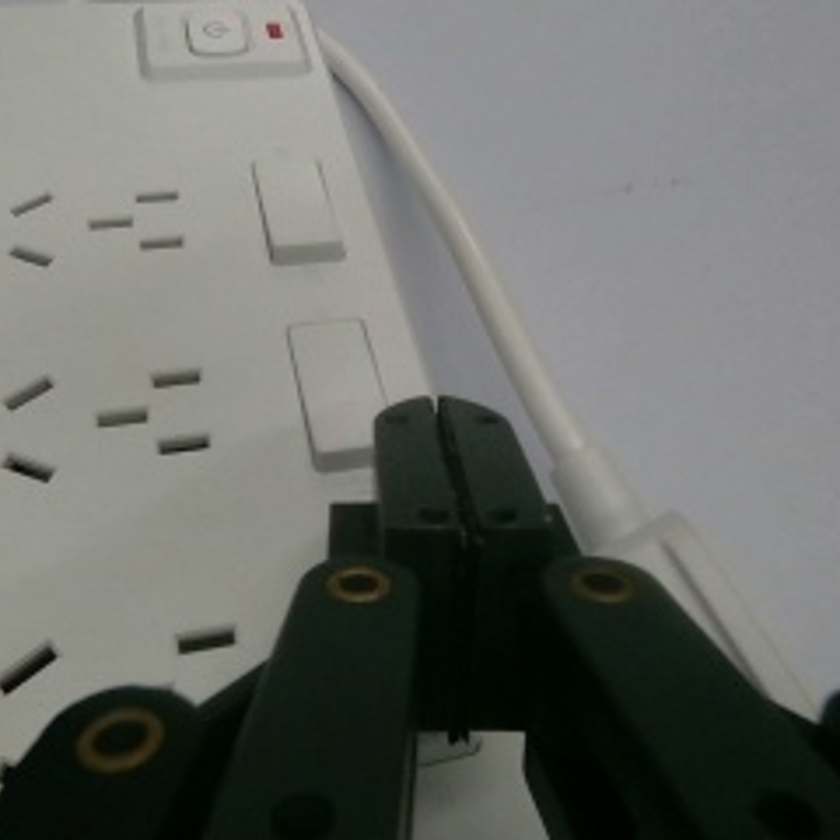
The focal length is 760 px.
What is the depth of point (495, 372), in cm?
16.5
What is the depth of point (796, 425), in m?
0.17
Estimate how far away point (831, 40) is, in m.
0.26
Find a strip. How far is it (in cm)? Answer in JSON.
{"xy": [124, 351], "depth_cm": 12.7}
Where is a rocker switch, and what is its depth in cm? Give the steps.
Position in the image: (334, 383)
Opposite edges: (303, 401), (378, 386)
Size in the image = √((378 − 303)² + (401 − 386)²) = 76 px
Physical size ≈ 1.3 cm
Depth = focal length × physical size / size in the image = 760 × 1.3 / 76 = 13.0 cm
